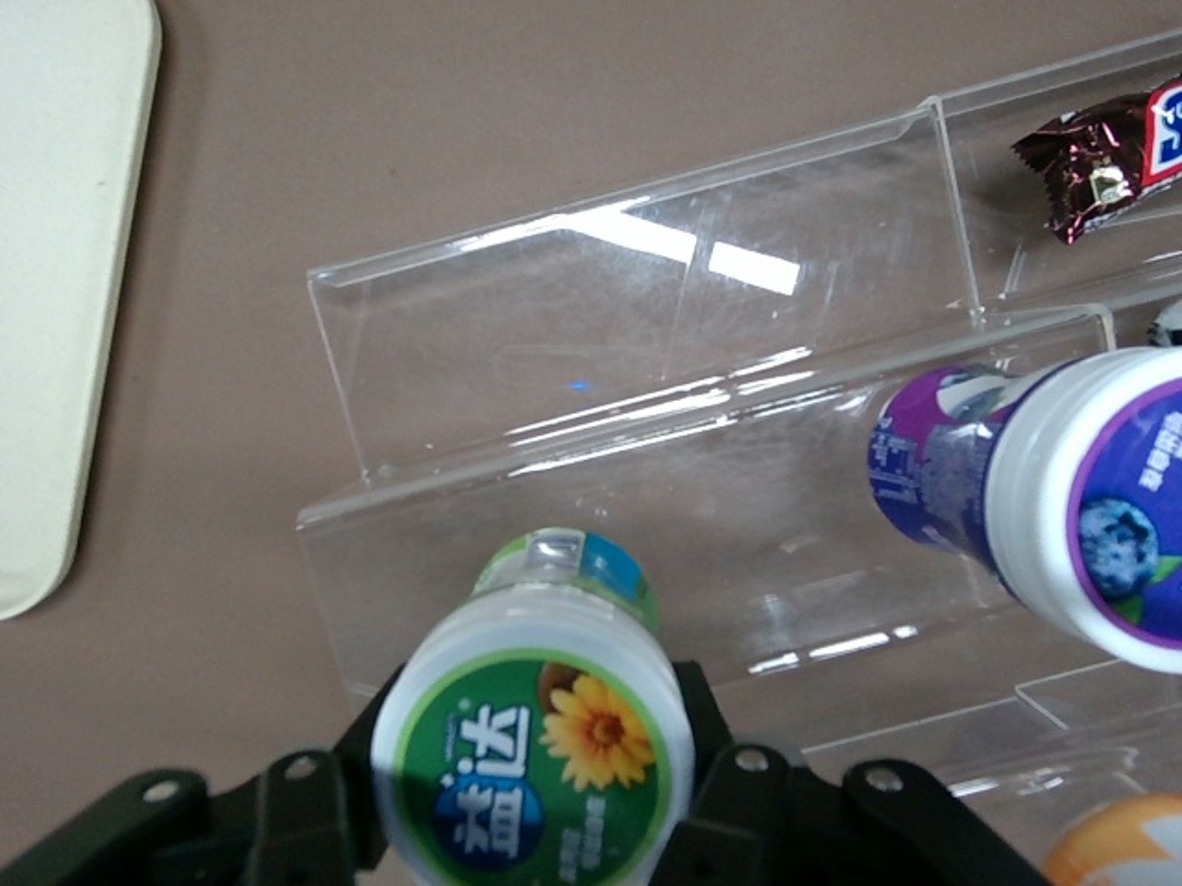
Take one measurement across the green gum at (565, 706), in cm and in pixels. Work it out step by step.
True span ≈ 5.1 cm
Opposite edges: (383, 706), (684, 706)
Apparent span = 684 - 383 = 301 px
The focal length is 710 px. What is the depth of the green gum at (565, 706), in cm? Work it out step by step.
Depth = focal length · true span / apparent span = 710 · 5.1 / 301 = 12.0 cm
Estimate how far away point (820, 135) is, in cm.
27.6
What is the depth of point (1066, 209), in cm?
23.9
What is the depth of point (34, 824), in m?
0.296
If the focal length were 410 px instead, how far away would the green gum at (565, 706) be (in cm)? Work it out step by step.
Depth = focal length · true span / apparent span = 410 · 5.1 / 301 = 6.9 cm
